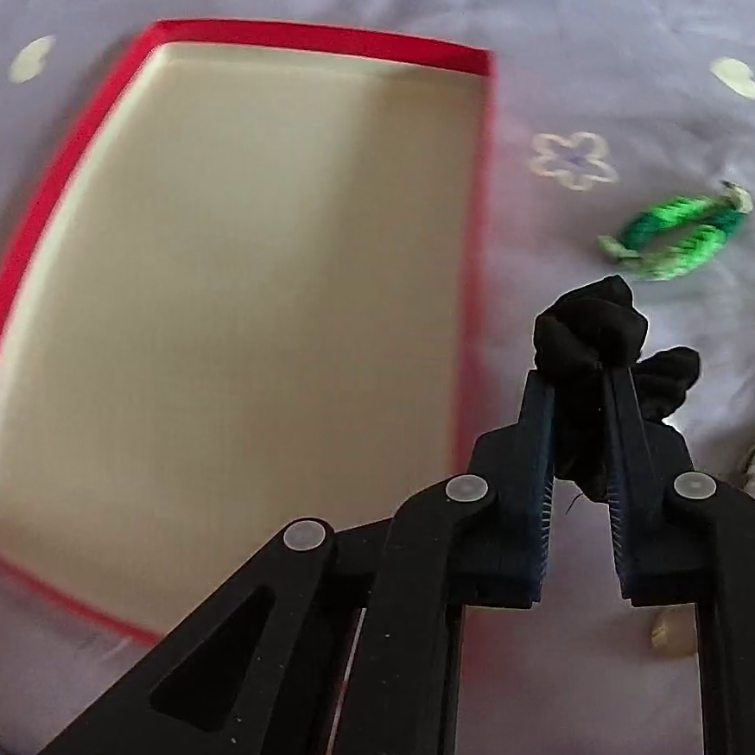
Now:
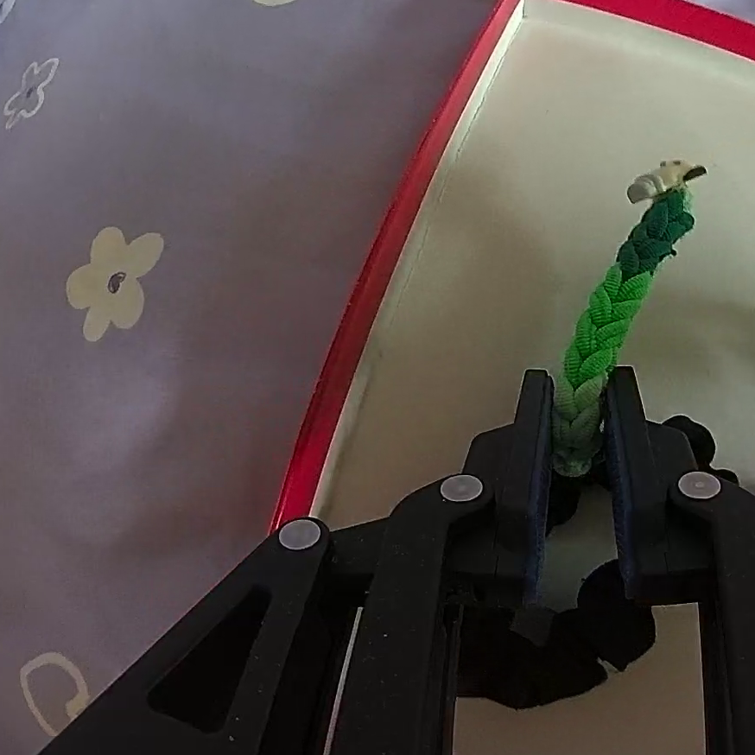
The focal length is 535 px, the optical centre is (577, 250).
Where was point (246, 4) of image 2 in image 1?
[10, 83]
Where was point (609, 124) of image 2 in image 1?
[191, 125]
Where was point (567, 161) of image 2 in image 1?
[157, 155]
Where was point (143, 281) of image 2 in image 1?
out of view
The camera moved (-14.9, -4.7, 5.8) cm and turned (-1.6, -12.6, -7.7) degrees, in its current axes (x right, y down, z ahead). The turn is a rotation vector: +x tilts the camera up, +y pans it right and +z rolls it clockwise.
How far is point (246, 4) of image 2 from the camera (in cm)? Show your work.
In image 1: (10, 83)
Lens distortion: too large to triangulate
Depth ≈ 18.4 cm
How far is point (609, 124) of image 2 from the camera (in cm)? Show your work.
In image 1: (191, 125)
Lens distortion: too large to triangulate
Depth ≈ 19.5 cm
